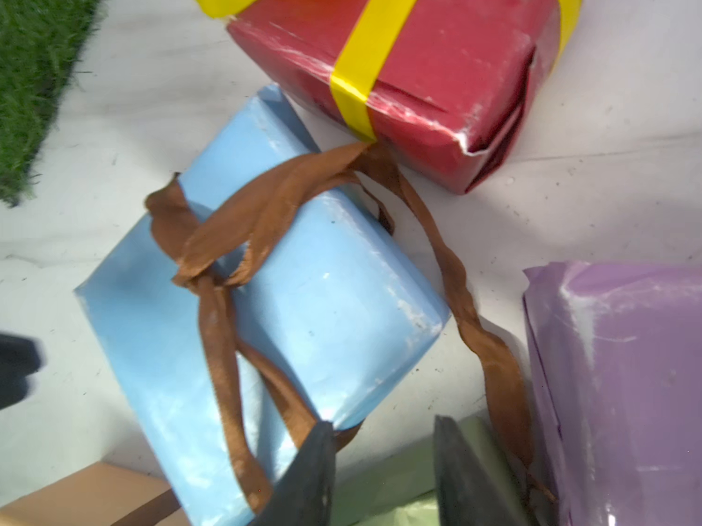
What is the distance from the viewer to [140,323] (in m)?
0.153

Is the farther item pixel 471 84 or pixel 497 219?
pixel 497 219

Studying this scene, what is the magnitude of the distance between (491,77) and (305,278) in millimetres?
102

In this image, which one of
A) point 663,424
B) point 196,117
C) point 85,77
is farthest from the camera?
point 85,77

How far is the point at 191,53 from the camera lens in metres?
0.261

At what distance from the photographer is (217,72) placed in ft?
0.824

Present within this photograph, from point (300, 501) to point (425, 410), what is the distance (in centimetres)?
13.8

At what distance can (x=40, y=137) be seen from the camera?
0.305 meters

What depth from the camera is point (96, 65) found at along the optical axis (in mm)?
293

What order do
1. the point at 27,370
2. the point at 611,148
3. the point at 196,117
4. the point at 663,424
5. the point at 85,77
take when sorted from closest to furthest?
the point at 663,424, the point at 27,370, the point at 611,148, the point at 196,117, the point at 85,77

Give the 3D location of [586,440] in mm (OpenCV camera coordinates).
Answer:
(78, 55, 98)

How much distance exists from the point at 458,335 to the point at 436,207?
0.243 ft

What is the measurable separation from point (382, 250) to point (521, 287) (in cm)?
10.3

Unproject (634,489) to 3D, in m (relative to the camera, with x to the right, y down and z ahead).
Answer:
(0.089, 0.066, 0.091)

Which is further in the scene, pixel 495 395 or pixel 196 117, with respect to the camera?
pixel 196 117

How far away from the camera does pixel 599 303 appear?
0.097 meters

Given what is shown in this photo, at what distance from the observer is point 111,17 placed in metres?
0.291

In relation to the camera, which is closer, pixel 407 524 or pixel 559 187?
pixel 407 524

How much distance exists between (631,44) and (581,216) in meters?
0.096

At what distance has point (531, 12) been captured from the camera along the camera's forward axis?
4.31 inches

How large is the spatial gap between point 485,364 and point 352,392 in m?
0.087

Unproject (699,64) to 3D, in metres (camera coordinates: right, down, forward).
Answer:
(0.189, -0.100, 0.151)

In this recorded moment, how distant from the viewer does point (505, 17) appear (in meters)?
0.113
